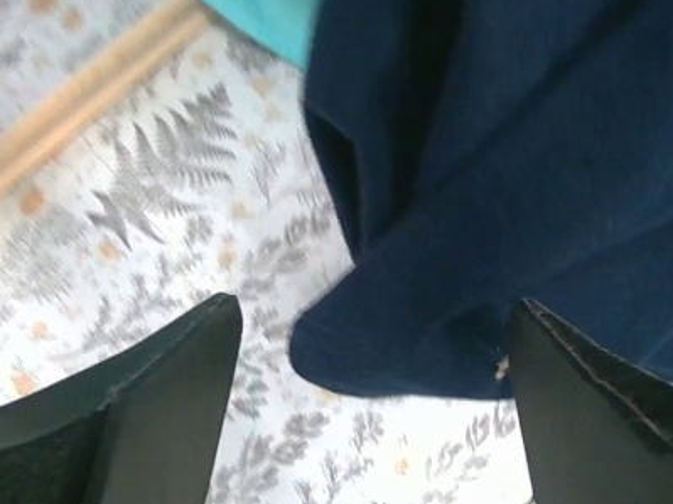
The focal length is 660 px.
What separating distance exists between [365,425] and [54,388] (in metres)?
0.40

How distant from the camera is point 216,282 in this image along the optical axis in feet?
1.70

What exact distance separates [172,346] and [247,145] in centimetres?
44.6

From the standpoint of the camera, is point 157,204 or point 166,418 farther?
point 157,204

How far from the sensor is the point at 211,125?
55.3 centimetres

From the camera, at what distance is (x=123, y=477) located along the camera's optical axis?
3.47 inches

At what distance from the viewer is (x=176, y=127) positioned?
556 mm

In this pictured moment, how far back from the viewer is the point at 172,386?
0.351ft

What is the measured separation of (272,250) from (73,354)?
0.17m

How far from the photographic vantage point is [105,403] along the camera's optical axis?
0.09 meters

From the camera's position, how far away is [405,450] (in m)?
0.47

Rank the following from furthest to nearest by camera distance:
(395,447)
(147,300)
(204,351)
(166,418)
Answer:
1. (147,300)
2. (395,447)
3. (204,351)
4. (166,418)

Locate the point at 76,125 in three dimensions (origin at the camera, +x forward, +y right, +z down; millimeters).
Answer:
(559, -217, -106)

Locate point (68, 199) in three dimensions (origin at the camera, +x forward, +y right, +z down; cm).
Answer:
(55.0, -21.9, -4.3)

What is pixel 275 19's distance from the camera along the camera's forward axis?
1.790 ft

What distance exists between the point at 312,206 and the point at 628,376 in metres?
0.44

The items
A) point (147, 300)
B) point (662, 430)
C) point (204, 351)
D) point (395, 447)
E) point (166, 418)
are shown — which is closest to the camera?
point (662, 430)

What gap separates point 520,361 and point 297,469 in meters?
0.37

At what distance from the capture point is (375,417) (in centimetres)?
47.6

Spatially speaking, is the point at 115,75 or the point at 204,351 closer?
the point at 204,351

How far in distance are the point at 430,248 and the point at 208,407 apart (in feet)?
0.21

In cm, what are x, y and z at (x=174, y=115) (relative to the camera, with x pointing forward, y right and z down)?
(55.9, -13.6, -11.5)

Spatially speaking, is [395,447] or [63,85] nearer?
[395,447]
